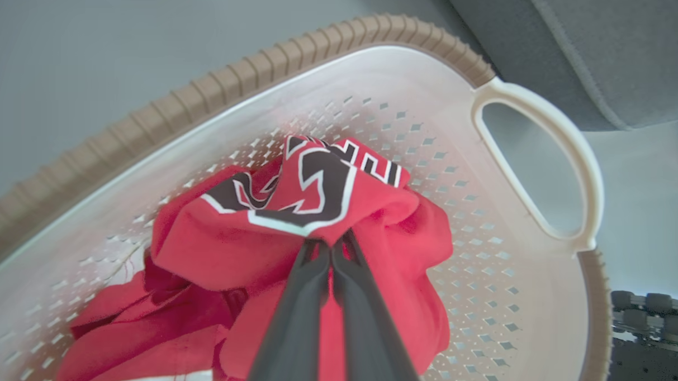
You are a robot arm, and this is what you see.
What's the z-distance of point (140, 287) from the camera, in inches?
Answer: about 5.8 inches
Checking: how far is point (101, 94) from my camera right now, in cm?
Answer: about 21.9 centimetres
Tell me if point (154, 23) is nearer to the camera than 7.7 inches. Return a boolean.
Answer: false
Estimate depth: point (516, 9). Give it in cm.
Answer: about 23.7 centimetres
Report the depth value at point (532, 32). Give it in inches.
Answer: about 9.5 inches
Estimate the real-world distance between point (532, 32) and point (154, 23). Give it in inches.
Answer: about 14.0 inches
